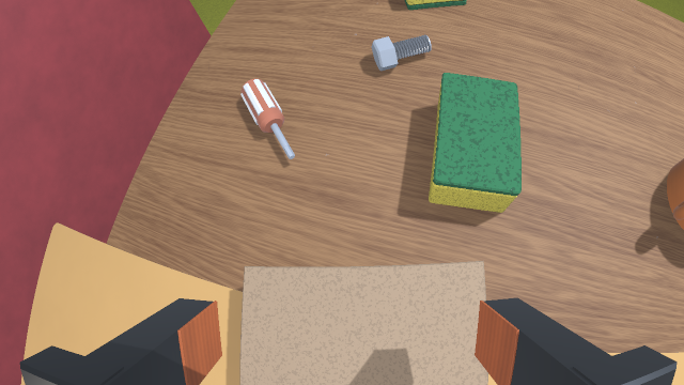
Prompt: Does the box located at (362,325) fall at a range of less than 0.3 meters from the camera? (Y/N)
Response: Y

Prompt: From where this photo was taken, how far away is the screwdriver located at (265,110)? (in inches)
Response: 10.4 inches

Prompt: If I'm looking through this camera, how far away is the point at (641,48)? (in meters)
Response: 0.262 meters

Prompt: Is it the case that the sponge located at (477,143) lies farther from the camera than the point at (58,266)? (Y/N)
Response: N

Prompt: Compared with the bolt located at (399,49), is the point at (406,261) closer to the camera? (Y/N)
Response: Y

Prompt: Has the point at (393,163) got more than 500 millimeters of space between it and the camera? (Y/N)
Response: N

